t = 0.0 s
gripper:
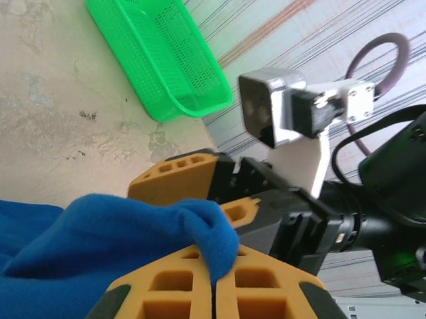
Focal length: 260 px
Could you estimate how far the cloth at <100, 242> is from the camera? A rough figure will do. 109 mm
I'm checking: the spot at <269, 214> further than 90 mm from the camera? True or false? True
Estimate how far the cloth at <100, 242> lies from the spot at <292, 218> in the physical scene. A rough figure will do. 93 mm
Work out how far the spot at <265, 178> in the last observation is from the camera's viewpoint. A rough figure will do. 167 mm
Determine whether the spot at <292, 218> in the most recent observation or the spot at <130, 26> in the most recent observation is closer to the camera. The spot at <292, 218> in the most recent observation
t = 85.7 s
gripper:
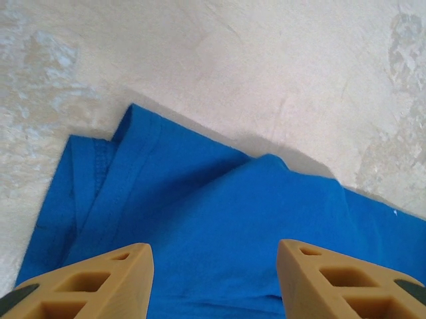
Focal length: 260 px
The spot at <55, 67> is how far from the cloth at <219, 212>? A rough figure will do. 131 mm
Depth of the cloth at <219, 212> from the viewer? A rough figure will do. 177 mm
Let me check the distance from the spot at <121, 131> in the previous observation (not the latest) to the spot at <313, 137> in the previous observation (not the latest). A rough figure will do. 399 mm
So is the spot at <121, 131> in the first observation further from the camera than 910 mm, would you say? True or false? False
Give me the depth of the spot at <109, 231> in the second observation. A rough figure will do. 159 mm
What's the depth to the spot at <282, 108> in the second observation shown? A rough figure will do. 211 mm
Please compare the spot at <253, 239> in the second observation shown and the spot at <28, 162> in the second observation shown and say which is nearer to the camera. The spot at <28, 162> in the second observation shown
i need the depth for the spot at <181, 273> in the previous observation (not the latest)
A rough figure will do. 71 mm
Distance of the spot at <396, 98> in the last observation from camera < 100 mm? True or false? False
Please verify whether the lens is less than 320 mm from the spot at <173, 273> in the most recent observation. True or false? True
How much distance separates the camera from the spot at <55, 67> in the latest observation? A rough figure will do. 140 mm
